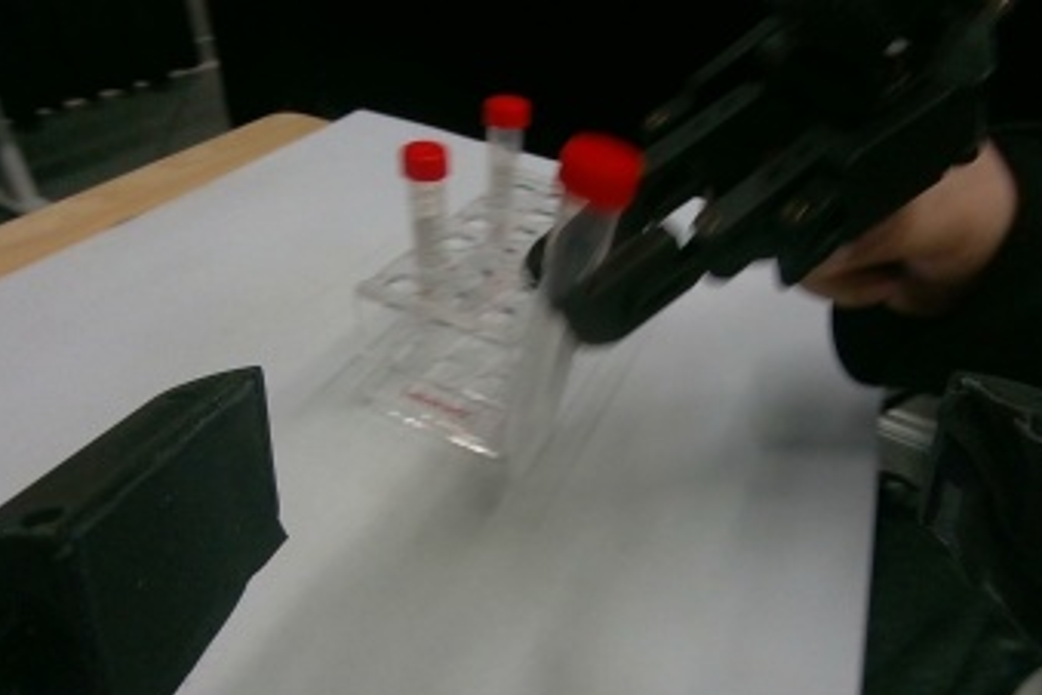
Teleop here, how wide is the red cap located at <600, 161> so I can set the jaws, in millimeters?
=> approximately 21 mm
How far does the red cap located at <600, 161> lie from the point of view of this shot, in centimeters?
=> approximately 16.9 cm
